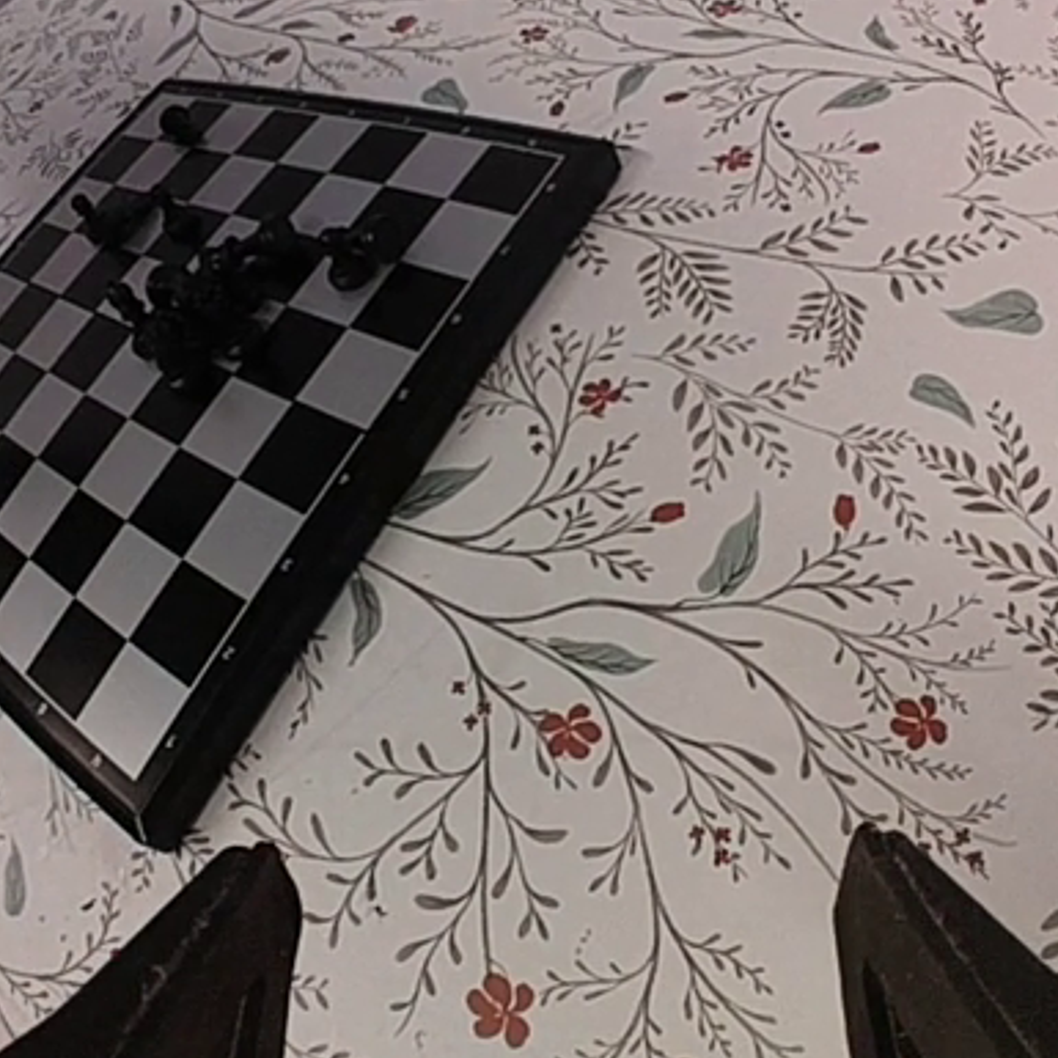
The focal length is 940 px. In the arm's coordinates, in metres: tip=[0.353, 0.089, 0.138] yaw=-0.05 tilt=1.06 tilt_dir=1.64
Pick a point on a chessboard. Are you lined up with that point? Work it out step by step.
Chessboard: at (125, 534)
Where the gripper would land if lowered straight down: (685, 936)
Gap right in the image ~ -0.172 m
Gap up in the image ~ 0.125 m
Image right, in the arm's axes = (cos(yaw), sin(yaw)) = (cos(-0.05), sin(-0.05)) = (0.999, -0.050)
Image up, in the arm's axes = (-sin(yaw), cos(yaw)) = (0.050, 0.999)
Move = gap right * image right + gap up * image up = -0.172 * (0.999, -0.050) + 0.125 * (0.050, 0.999) = (-0.166, 0.133) m
Target = tip + move = (0.353, 0.089) + (-0.166, 0.133) = (0.187, 0.222) m
Distance to move = sqrt((-0.166)**2 + 0.133**2) = 0.213 m
Lined up (within 0.02 m)? 0.213 >= 0.02, so no
